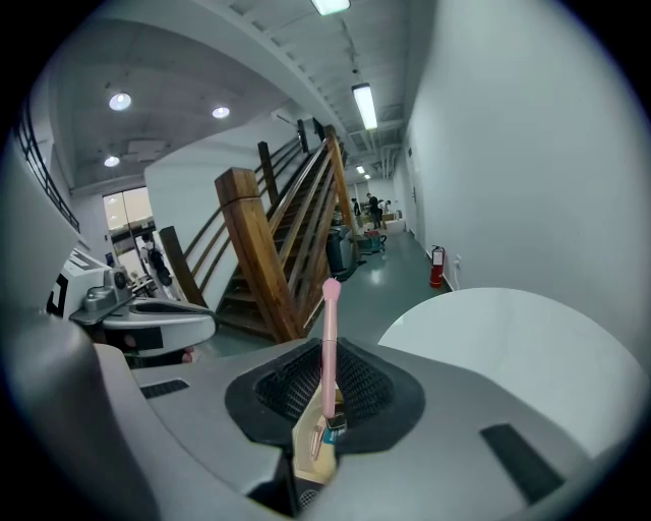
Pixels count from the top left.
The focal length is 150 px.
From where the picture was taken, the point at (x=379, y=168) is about 4.25 m away.
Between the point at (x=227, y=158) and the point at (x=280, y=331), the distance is 2.72 m.
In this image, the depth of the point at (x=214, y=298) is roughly 1.70 m.
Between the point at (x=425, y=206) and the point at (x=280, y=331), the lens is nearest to the point at (x=280, y=331).
